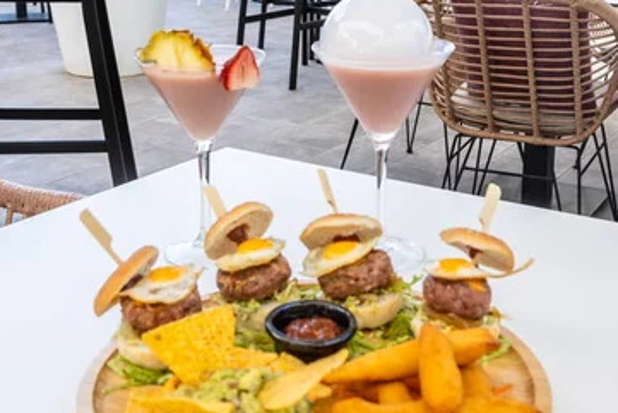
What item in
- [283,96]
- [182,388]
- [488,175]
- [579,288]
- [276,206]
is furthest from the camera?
[283,96]

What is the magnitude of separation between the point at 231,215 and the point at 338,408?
28 cm

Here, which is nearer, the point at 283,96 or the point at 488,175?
the point at 488,175

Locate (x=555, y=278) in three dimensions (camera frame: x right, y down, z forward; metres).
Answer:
(0.26, 0.08, 1.03)

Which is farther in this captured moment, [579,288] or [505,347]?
[579,288]

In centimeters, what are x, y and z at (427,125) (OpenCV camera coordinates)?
(55, -38, 452)

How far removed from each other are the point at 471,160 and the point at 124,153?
1.78m

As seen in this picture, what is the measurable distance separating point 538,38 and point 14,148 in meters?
1.37

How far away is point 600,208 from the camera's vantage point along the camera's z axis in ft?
10.9

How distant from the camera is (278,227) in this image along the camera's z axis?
1171mm

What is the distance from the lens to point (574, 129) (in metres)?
2.61

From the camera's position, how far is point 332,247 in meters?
0.86

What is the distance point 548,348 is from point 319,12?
4943 millimetres

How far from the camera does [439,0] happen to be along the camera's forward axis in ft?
8.57

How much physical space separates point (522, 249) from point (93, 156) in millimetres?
3043

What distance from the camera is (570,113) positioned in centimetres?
260

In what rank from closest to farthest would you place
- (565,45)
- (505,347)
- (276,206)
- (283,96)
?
1. (505,347)
2. (276,206)
3. (565,45)
4. (283,96)

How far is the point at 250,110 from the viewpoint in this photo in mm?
4742

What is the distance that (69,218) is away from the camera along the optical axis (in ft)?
3.98

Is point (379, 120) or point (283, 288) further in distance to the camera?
point (379, 120)

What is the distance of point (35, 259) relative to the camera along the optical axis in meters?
1.09

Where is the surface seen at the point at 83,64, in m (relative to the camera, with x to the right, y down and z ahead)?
(-1.26, -0.79, 5.37)

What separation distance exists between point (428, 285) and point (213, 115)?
0.37 metres
